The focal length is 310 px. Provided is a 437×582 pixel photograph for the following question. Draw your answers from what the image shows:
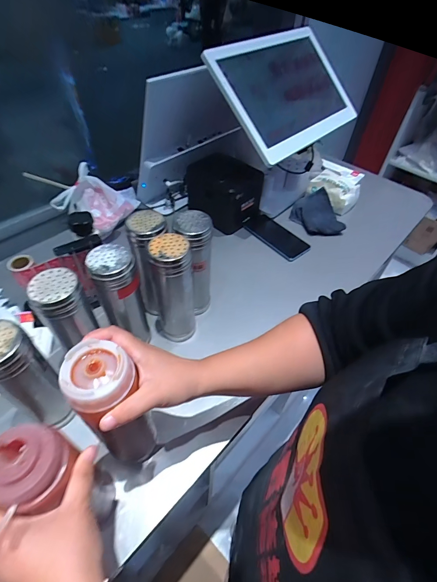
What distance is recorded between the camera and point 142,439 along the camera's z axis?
0.437 meters

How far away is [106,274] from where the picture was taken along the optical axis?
40.6 cm

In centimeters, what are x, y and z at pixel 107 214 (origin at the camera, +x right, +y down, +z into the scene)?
(-26.3, -18.2, 74.1)

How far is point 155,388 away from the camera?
1.012ft

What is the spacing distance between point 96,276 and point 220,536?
1060 mm

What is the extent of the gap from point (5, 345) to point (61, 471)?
0.150m

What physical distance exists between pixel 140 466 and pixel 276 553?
224mm

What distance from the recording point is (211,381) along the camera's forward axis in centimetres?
33.9

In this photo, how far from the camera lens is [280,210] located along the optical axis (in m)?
0.832

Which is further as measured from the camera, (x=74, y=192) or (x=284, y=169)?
(x=284, y=169)

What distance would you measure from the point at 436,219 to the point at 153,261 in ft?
6.001

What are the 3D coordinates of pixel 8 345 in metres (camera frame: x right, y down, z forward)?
(-0.223, 0.057, 0.332)

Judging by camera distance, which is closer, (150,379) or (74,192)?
(150,379)

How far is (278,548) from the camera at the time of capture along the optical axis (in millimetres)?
280

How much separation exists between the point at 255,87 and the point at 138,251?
0.469 meters

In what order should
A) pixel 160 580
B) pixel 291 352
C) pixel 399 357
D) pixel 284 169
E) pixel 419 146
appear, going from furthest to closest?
1. pixel 419 146
2. pixel 160 580
3. pixel 284 169
4. pixel 291 352
5. pixel 399 357

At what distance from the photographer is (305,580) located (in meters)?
0.216

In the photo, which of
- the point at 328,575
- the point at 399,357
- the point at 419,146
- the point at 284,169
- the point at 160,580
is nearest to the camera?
the point at 328,575

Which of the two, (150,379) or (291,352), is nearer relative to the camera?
(150,379)

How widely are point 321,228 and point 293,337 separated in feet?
1.528

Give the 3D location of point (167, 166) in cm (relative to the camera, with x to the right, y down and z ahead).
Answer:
(-12.4, -30.2, 76.0)

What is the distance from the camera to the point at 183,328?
0.549 meters

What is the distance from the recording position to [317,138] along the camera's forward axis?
0.719m
